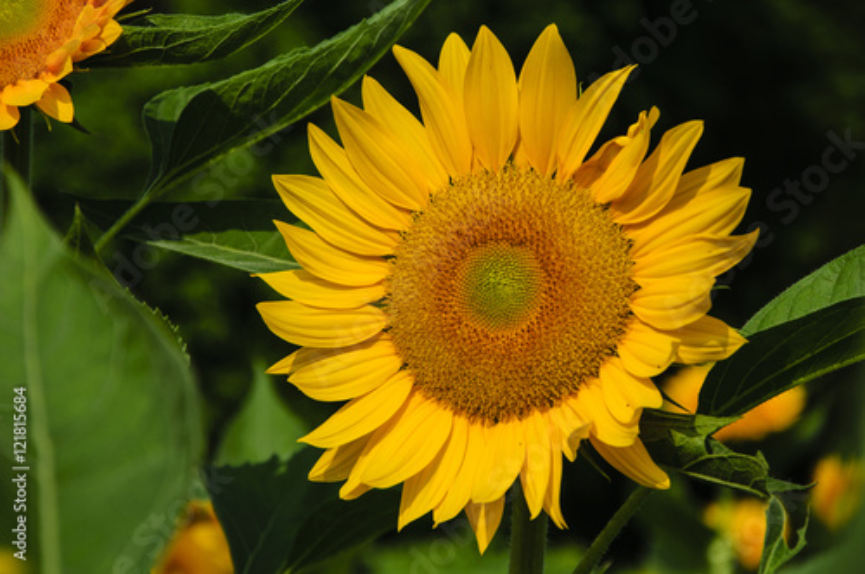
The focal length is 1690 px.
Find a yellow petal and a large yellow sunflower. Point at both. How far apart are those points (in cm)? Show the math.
Yellow petal: at (545, 97), depth ≈ 56.5 cm
Large yellow sunflower: at (499, 280), depth ≈ 61.1 cm
Gap across the image ≈ 6.3 cm
Depth gap = 61.1 − 56.5 = 4.6 cm
Total distance = √(gap across the image² + depth gap²) = √(6.3² + 4.6²) = 7.8 cm
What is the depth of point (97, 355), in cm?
33.9
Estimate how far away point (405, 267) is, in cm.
60.1
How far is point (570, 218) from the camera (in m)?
0.581
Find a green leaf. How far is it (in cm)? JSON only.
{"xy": [208, 230], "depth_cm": 60.3}
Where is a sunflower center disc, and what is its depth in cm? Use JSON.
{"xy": [509, 293], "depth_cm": 60.3}
